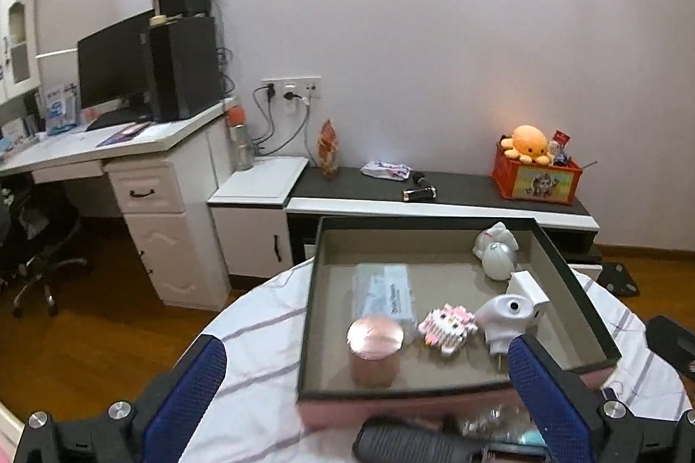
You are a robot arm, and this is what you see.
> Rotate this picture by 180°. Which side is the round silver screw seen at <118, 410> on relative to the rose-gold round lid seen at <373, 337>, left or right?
Right
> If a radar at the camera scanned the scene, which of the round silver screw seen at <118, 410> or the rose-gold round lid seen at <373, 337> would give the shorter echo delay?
The round silver screw
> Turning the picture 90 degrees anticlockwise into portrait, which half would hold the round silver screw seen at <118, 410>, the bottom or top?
Bottom
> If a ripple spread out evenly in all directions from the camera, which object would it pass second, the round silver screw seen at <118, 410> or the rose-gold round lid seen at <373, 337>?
The rose-gold round lid
